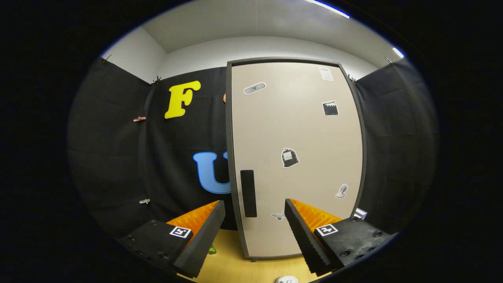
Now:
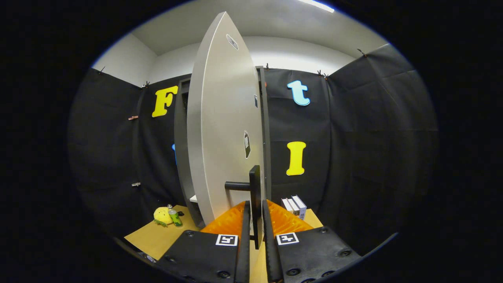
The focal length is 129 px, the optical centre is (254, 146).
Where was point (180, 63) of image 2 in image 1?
[199, 58]
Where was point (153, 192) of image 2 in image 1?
[166, 210]
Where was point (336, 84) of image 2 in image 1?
[366, 89]
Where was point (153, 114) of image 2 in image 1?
[166, 115]
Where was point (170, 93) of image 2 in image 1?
[189, 89]
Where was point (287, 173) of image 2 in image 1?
hidden
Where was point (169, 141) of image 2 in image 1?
[187, 148]
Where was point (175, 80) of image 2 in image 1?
[195, 75]
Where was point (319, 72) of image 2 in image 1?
[348, 76]
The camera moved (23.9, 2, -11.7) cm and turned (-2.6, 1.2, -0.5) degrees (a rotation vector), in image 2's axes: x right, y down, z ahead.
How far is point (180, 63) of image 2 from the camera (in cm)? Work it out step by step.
Same point in image 1: (199, 58)
Lens distortion: too large to triangulate
Estimated depth ≈ 83.9 cm
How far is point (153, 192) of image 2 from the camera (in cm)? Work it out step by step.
Same point in image 1: (166, 210)
Lens distortion: too large to triangulate
Estimated depth ≈ 78.9 cm
